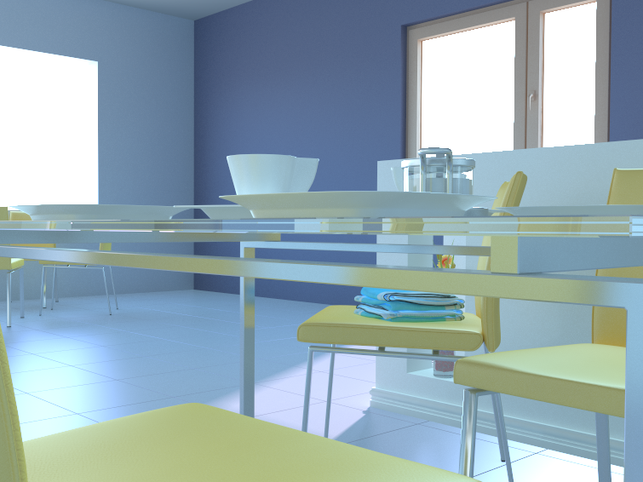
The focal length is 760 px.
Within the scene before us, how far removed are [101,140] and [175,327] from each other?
2612 millimetres

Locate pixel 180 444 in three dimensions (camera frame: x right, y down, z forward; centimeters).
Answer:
(-13, 19, 71)

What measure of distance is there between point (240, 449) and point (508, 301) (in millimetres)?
1542

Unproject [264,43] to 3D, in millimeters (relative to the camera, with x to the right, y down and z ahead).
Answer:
(-474, -1641, 6267)

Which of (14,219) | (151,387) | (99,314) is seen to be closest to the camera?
(151,387)

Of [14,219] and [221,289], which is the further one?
[221,289]

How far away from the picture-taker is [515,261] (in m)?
0.48

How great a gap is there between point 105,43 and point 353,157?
247 cm

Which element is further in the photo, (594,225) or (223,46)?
(223,46)

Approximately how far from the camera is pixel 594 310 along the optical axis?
143 centimetres

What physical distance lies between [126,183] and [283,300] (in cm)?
176

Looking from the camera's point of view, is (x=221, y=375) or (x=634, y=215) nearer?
(x=634, y=215)

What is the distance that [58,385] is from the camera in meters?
2.74

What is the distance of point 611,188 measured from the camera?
1.46 metres

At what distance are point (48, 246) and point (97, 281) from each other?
743mm

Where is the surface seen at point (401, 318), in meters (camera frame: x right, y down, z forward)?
(0.17, 0.17, 1.65)

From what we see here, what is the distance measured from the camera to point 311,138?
587 cm

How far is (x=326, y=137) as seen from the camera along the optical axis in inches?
226

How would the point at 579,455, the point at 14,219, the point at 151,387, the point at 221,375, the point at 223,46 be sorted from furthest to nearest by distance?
1. the point at 223,46
2. the point at 14,219
3. the point at 221,375
4. the point at 151,387
5. the point at 579,455

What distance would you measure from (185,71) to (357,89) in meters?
2.12

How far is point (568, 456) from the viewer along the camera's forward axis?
1.96 metres

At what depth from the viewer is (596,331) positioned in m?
1.42

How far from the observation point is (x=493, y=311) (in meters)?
1.56
